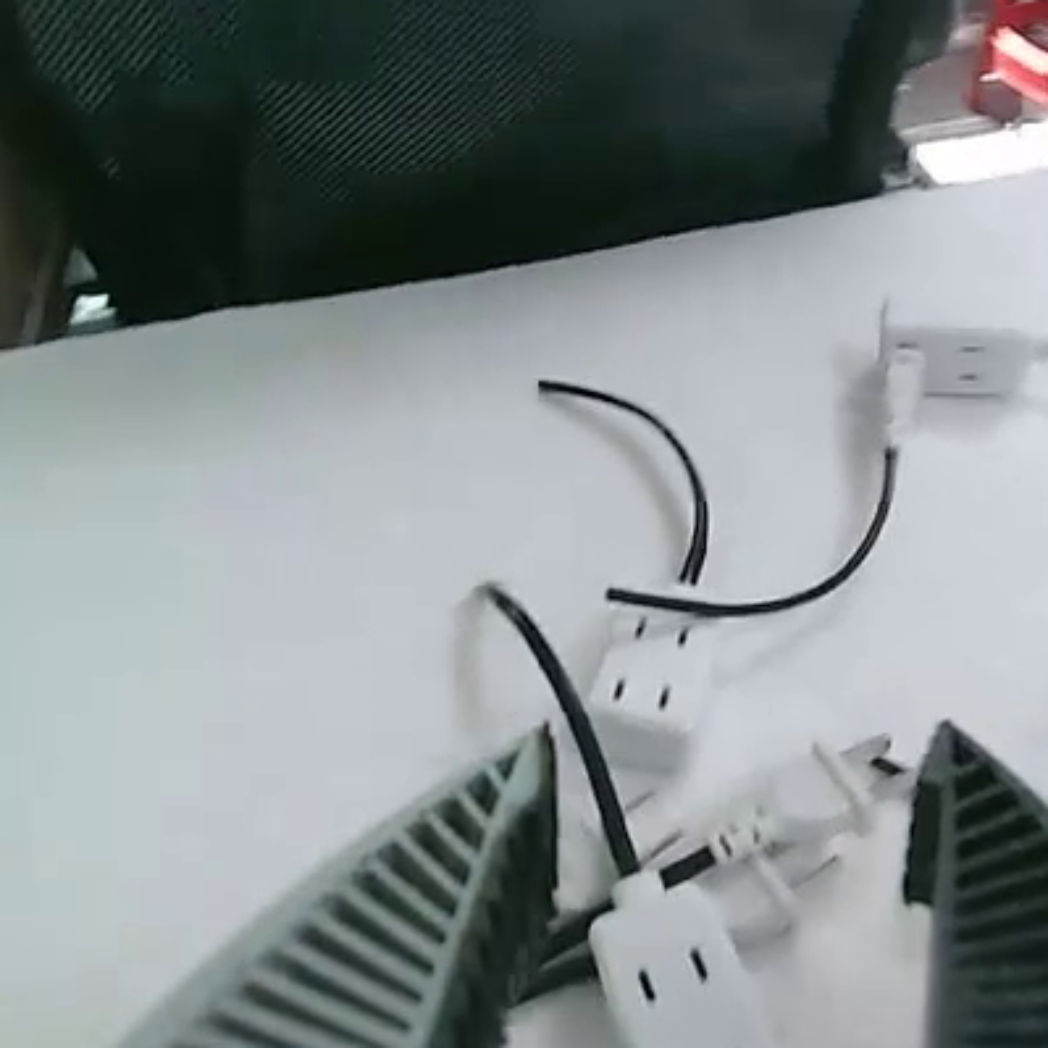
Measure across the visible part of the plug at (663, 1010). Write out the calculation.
True size ≈ 3.0 cm
Endpoints: (618, 1028), (748, 978)
Size in the image = √((748 - 618)² + (1028 - 978)²) = 139 px
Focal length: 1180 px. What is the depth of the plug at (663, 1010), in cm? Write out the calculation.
Distance = focal length · true size / size in the image = 1180 · 3.0 / 139 = 25.5 cm
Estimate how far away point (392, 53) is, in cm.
46.1
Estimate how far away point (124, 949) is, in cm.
30.6
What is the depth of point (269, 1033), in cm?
8.7
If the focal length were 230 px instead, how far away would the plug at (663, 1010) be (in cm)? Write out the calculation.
Distance = focal length · true size / size in the image = 230 · 3.0 / 139 = 5.0 cm
